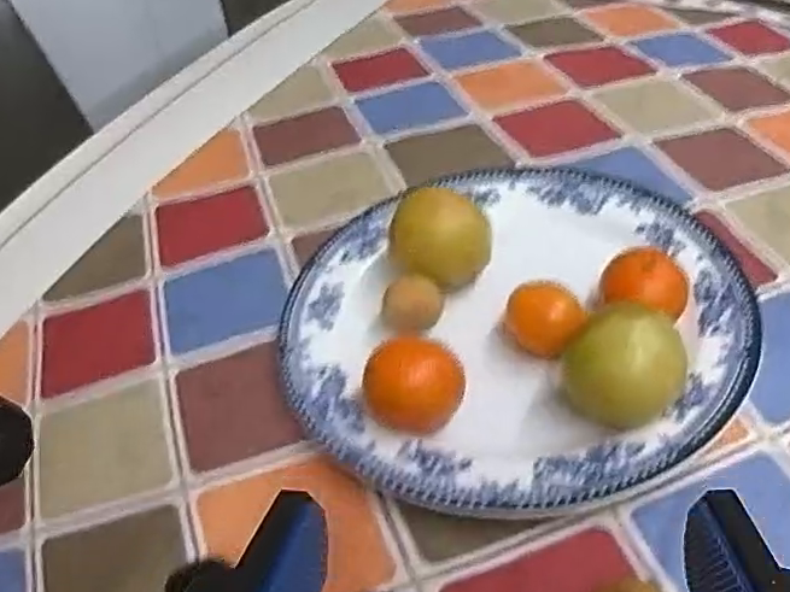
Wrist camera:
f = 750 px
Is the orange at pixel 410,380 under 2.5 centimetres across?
No.
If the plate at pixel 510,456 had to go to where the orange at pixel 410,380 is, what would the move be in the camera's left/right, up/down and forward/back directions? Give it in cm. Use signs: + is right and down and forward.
-3.8, -2.9, -0.1
